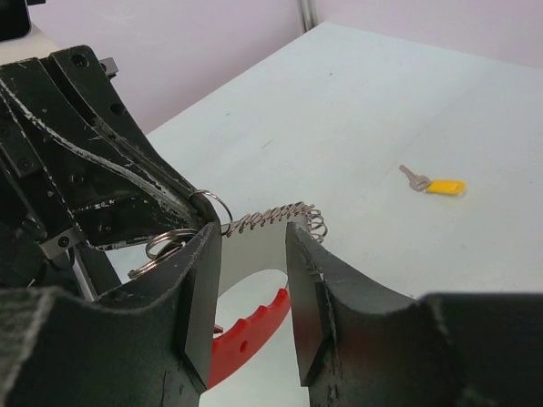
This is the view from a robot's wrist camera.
how far from the red plastic handle at x=238, y=345 are the gripper tips right now
(in cm)
6.8 centimetres.
